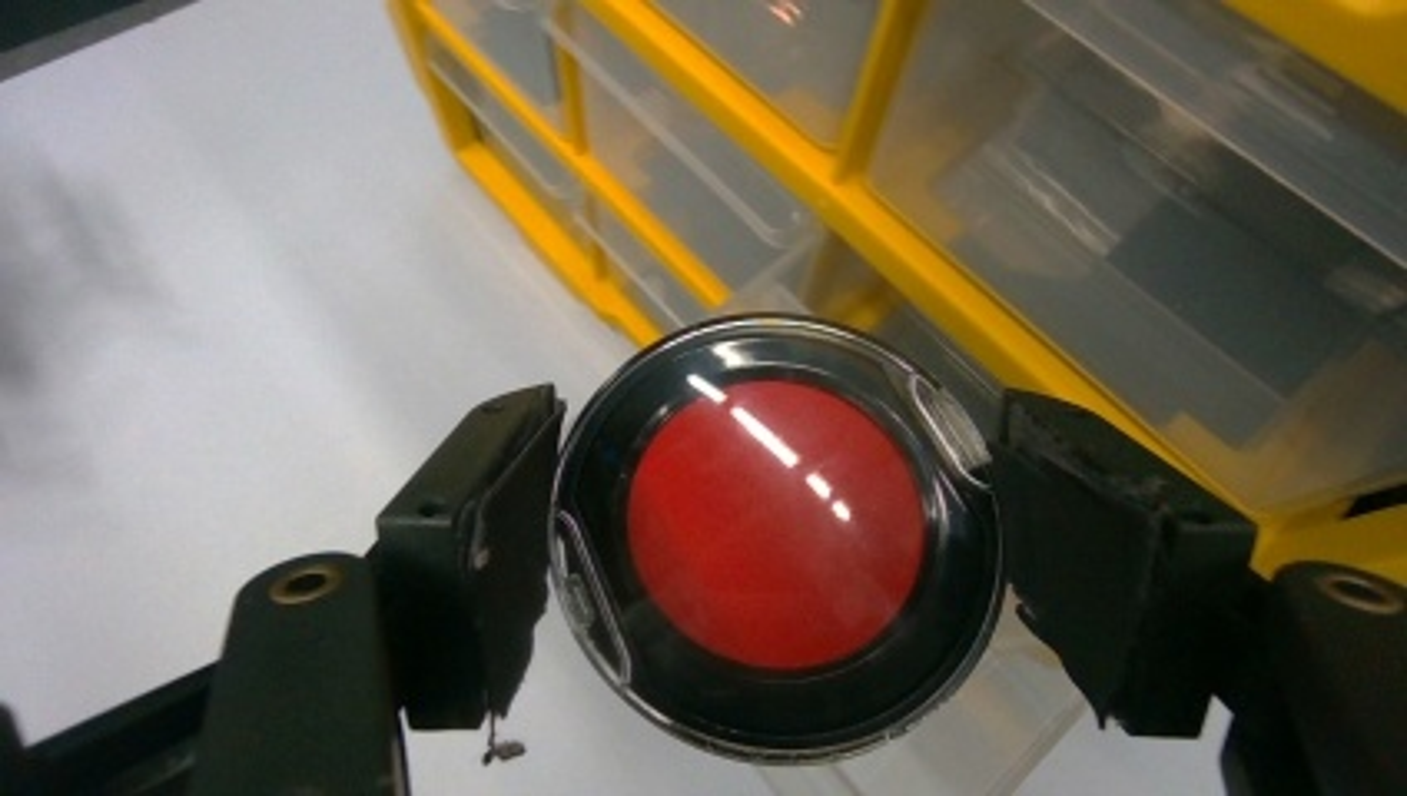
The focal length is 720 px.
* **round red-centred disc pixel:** column 774, row 535
